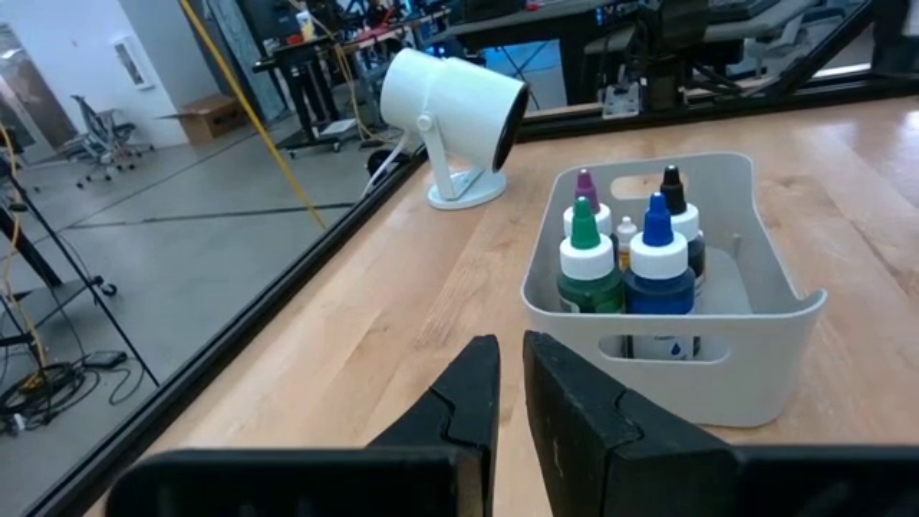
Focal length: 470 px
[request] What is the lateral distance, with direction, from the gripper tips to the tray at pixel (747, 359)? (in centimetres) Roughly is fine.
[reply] 12 cm to the right
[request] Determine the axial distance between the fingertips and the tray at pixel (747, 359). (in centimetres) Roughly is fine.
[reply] 9 cm
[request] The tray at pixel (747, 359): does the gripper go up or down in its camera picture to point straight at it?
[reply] Down
